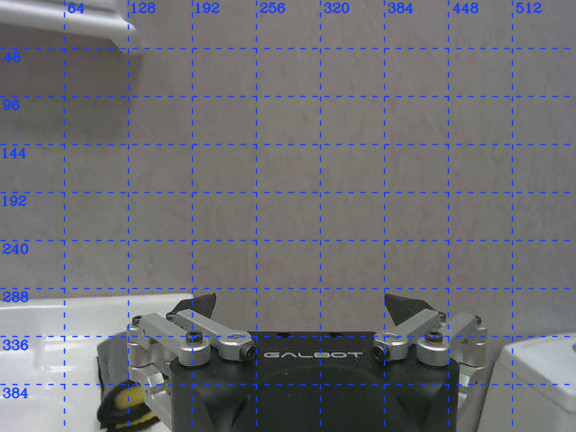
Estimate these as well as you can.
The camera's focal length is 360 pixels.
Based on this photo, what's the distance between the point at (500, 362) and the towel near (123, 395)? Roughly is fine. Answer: That's roughly 80cm.
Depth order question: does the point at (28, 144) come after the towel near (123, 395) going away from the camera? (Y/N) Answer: Y
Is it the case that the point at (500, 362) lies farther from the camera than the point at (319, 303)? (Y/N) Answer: Y
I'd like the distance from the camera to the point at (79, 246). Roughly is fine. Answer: Maybe 53cm.
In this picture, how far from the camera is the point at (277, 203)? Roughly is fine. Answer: Looks like 61cm.
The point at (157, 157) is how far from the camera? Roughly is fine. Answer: The point at (157, 157) sits about 54cm away.
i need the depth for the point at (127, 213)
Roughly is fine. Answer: It's about 54cm away.
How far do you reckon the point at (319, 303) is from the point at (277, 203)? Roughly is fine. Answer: They're about 21cm apart.
